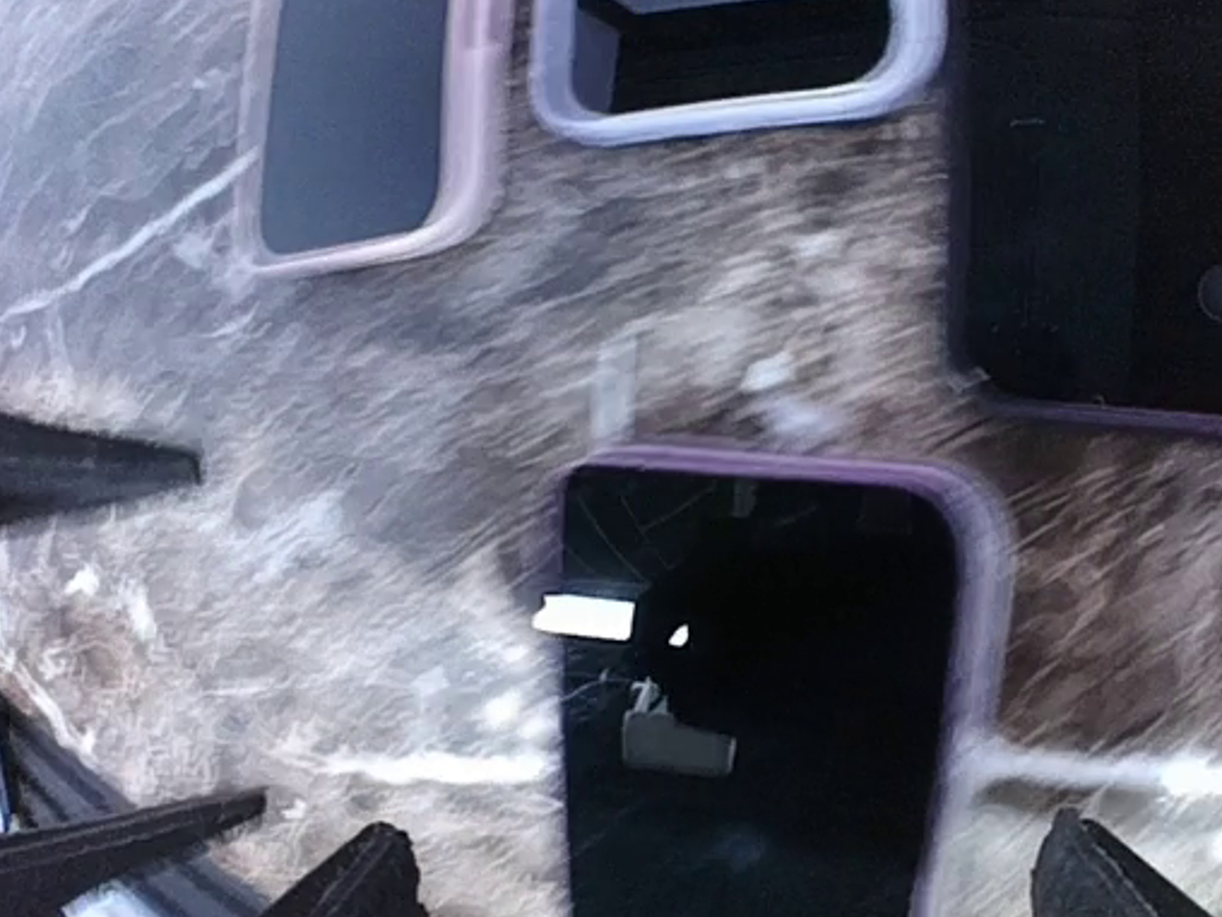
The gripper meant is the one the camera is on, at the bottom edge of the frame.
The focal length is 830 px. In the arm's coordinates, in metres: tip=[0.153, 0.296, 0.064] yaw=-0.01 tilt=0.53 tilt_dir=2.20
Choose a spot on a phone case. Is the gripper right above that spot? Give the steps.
Phone case: at (479, 10)
Going straight down, the gripper lands at: (807, 768)
Error right in the picture ≈ -0.073 m
Error up in the picture ≈ 0.147 m
Picture right, in the arm's axes = (cos(yaw), sin(yaw)) = (cos(-0.01), sin(-0.01)) = (1.000, -0.010)
Picture up, in the arm's axes = (-sin(yaw), cos(yaw)) = (0.010, 1.000)
Move = error right × picture right + error up × picture up = -0.073 × (1.000, -0.010) + 0.147 × (0.010, 1.000) = (-0.072, 0.148) m
Target = tip + move = (0.153, 0.296) + (-0.072, 0.148) = (0.081, 0.444) m
Distance to move = √((-0.072)² + 0.148²) = 0.165 m
Lined up (within 0.02 m)? 0.165 ≥ 0.02, so no
